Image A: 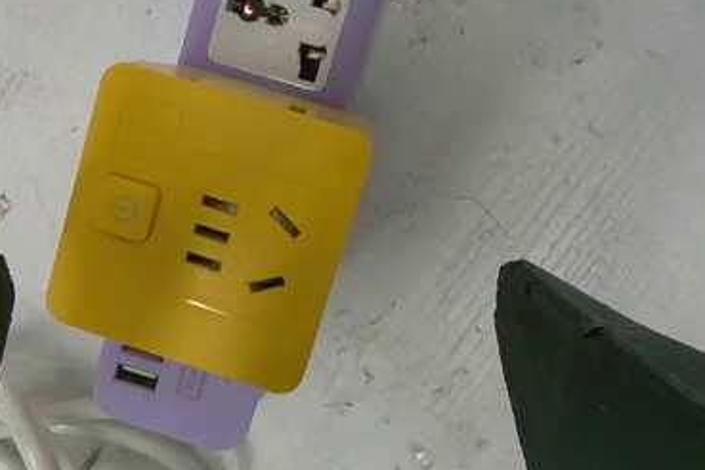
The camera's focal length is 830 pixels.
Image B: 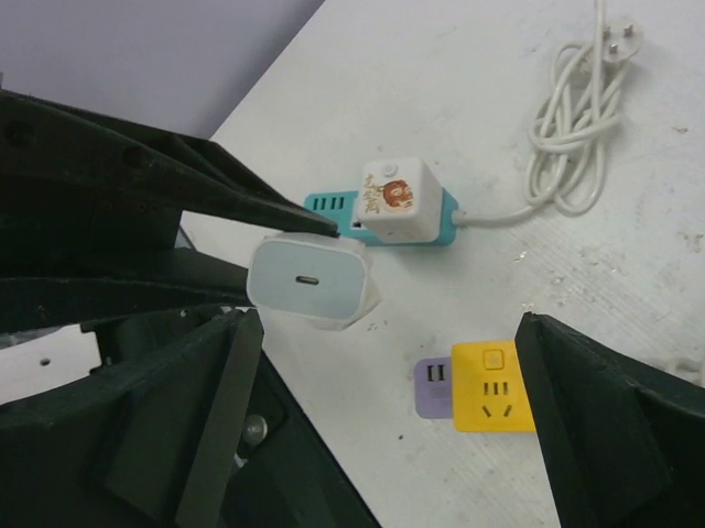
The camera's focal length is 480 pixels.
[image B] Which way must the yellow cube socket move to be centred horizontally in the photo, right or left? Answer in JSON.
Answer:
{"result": "left"}
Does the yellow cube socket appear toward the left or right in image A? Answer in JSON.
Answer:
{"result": "left"}
